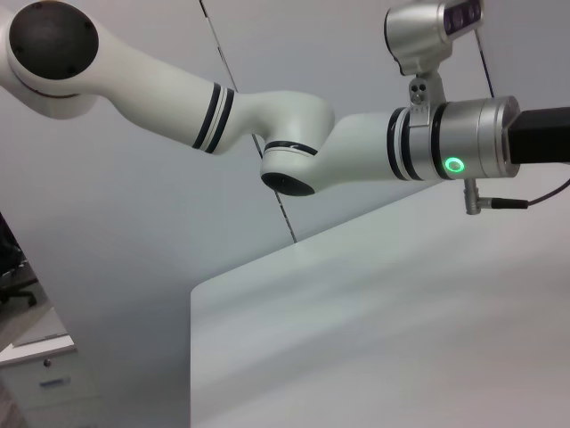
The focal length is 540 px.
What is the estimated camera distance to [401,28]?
0.41 m

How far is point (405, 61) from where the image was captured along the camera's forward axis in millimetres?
425

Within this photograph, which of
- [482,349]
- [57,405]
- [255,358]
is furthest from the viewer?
[57,405]

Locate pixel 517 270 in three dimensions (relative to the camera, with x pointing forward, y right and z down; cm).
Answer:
(57.8, 24.0, 5.9)

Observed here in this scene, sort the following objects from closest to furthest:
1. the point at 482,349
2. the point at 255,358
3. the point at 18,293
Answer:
the point at 482,349, the point at 255,358, the point at 18,293

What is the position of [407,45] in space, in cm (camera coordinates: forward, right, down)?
(41.2, 8.8, -12.8)

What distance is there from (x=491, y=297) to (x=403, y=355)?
11.5 cm

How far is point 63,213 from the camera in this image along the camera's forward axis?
834 millimetres

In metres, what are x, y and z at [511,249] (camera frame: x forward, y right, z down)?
(0.629, 0.255, 0.039)

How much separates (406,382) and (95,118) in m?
0.59

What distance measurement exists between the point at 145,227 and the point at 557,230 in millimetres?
587

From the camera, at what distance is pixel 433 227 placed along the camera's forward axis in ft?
2.52

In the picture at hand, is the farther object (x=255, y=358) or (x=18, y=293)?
(x=18, y=293)

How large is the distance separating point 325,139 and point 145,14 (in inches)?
17.43

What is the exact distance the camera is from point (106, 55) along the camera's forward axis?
1.539ft

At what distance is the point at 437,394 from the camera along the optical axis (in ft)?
1.43

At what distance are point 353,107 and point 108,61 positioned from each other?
491 mm

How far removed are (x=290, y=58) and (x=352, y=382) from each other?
537 mm

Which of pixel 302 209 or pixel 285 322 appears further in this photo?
pixel 302 209

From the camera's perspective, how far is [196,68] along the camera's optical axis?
826 millimetres

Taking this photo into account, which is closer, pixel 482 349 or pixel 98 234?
pixel 482 349

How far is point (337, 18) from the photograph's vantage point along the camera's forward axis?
85.0cm

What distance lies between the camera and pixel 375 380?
0.48 m
